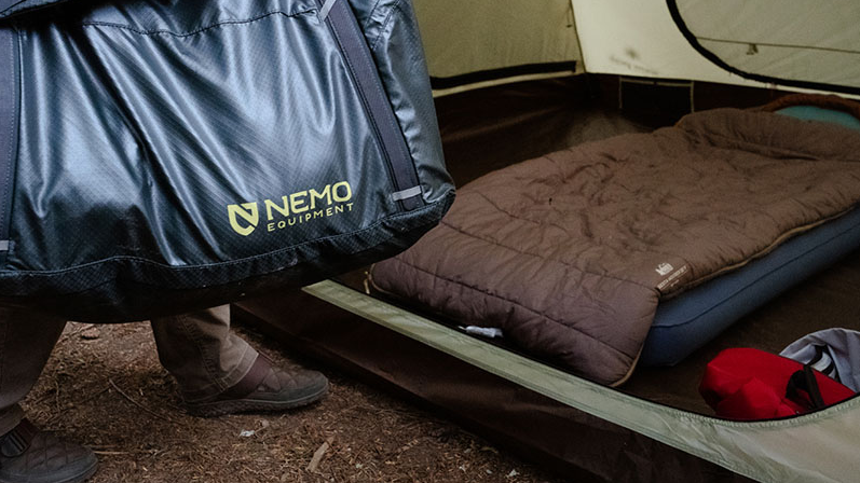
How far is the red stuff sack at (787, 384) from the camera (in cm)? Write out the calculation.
Opposite edges: (699, 391), (855, 392)
True size ≈ 29.2 cm
Size in the image = √((855 - 699)² + (392 - 391)²) = 156 px
Focal length ≈ 930 px
Distance = focal length × true size / size in the image = 930 × 29.2 / 156 = 174.1 cm
